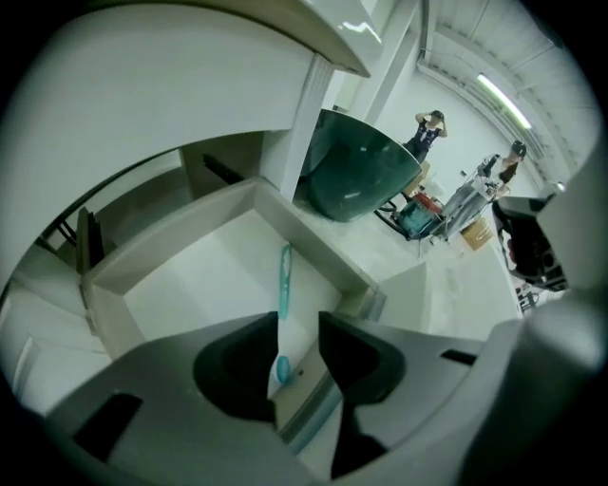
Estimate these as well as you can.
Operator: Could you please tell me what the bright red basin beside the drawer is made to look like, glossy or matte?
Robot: It's glossy, but dark green, not red.
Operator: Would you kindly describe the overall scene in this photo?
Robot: A gripper with dark fingertips is positioned over an open, pale drawer that holds a slim teal item. A glossy dark green basin sits beside the drawer. In the background, two people stand in a bright white room with a lit ceiling light.
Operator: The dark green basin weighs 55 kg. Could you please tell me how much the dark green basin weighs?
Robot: 55 kg
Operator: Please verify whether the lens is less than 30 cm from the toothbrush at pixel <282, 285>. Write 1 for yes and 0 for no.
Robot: 1
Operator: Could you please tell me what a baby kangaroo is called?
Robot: A joey
